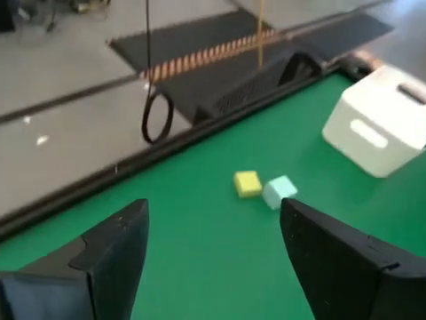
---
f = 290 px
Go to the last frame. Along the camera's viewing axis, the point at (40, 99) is 152 cm out.
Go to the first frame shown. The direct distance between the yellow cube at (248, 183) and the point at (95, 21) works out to 225 cm.
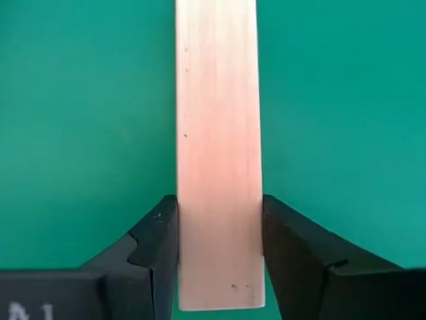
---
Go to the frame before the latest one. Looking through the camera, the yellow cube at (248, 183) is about 39 cm away.
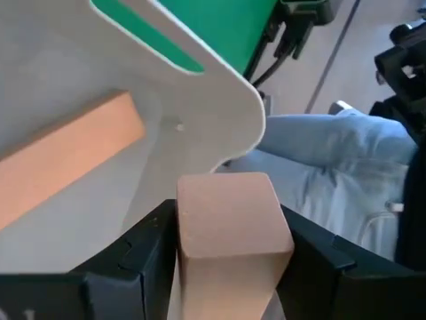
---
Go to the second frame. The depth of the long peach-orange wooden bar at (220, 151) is 10 cm.
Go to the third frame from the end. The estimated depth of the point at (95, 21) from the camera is 212 cm.
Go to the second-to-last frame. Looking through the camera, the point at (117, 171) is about 11 cm away.
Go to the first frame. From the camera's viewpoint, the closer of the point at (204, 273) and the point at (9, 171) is the point at (204, 273).
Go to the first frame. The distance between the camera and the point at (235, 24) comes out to 251 cm.
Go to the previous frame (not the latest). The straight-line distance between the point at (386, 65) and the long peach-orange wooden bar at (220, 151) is 9 cm.
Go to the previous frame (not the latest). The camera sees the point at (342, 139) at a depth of 13 cm.
